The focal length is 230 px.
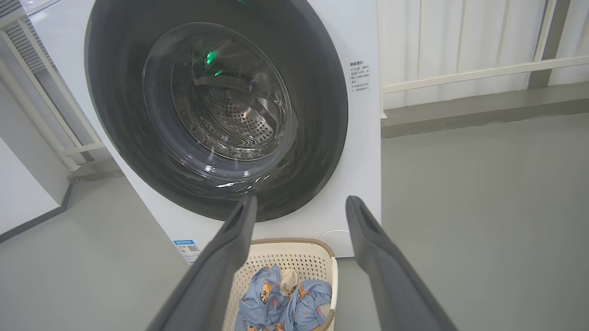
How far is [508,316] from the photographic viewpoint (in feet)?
1.473

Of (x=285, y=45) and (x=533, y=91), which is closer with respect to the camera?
(x=285, y=45)

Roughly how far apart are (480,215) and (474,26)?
3.216 ft

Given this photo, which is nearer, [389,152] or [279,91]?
[279,91]

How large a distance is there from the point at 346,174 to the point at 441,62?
1.132 metres

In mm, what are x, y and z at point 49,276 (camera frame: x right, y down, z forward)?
(-1004, 386, 880)

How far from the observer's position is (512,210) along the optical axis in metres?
0.668

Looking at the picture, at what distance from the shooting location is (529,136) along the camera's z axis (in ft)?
3.151

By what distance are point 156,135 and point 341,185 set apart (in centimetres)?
41.5

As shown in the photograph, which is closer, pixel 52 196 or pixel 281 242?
pixel 281 242

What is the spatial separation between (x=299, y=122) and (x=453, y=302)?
0.531 m

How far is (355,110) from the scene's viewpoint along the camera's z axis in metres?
0.406

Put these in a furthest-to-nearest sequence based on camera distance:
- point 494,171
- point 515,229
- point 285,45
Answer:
point 494,171 > point 515,229 > point 285,45

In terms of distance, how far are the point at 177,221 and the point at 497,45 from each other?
1621mm

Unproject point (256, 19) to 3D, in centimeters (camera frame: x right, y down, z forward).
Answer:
(-5.1, -23.4, 31.6)

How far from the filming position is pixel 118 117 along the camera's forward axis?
440 millimetres

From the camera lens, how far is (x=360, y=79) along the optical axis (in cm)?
37.8

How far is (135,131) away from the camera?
1.514 feet

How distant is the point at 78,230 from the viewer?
113.4cm

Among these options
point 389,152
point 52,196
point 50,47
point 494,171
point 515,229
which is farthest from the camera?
point 52,196

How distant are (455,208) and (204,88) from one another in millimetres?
811

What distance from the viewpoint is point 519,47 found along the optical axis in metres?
1.064

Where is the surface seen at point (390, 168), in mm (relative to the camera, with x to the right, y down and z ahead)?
(429, -66, 993)
